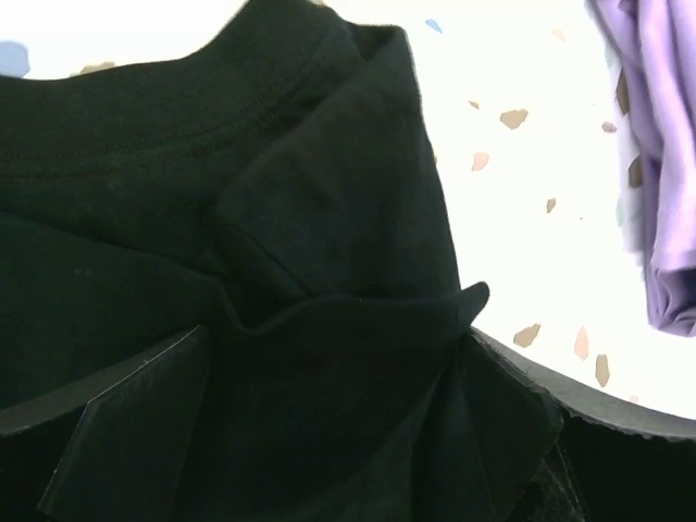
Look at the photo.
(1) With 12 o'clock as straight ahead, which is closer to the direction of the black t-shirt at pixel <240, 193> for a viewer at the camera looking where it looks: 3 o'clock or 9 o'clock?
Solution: 9 o'clock
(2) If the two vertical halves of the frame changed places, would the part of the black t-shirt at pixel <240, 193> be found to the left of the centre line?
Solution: no
